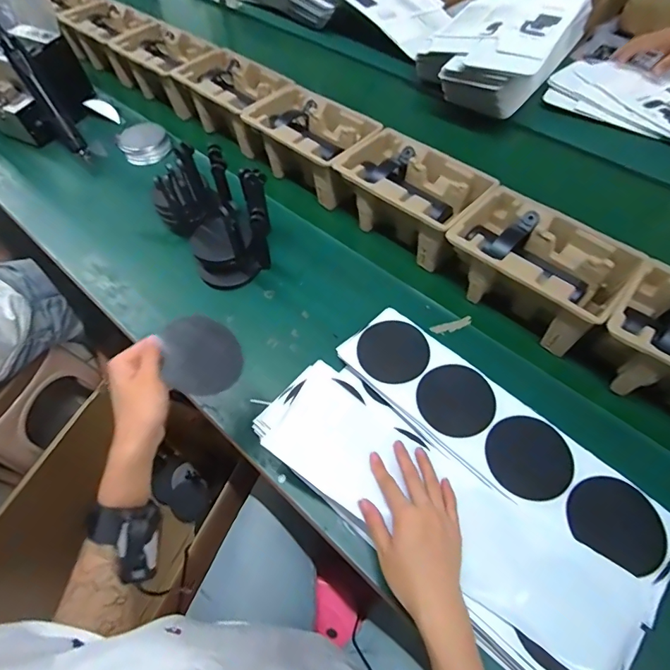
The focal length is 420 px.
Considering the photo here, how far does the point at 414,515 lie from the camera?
411 mm

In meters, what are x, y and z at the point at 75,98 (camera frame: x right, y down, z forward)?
(-0.561, -0.512, 0.913)

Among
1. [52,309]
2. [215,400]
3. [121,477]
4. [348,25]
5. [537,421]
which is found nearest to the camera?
[121,477]

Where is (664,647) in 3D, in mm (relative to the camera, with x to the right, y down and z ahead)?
(368, 350, 472)

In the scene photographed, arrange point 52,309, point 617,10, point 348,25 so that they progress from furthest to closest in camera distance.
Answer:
point 617,10, point 348,25, point 52,309

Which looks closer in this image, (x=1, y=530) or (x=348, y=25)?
(x=1, y=530)

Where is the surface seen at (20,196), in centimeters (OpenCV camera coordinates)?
(-61.9, -27.3, 83.1)

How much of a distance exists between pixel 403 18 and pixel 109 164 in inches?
32.89

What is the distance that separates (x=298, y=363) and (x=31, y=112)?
0.799 metres

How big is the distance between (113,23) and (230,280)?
845 millimetres

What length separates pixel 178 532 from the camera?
1.144 m

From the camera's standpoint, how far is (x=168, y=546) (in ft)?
3.733

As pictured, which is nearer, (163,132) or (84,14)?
(163,132)

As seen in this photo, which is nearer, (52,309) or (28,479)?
(28,479)

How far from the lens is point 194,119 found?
955mm

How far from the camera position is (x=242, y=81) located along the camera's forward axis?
862 mm

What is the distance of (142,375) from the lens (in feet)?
1.345

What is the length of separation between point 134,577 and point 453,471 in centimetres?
33.2

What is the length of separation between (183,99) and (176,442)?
90.7cm

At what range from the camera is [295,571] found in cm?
64.1

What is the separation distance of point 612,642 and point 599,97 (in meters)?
1.020

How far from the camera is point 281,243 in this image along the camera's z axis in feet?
2.362

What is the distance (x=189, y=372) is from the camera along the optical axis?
0.443m
